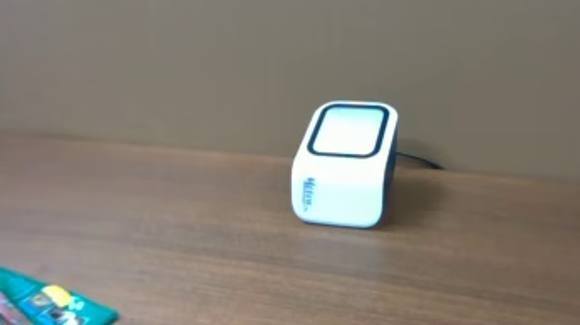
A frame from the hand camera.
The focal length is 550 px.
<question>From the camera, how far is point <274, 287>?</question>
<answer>0.442 meters</answer>
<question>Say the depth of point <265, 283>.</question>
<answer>0.449 meters</answer>
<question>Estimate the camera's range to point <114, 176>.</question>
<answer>0.690 meters</answer>
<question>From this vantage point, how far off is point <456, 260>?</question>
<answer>0.456 meters</answer>
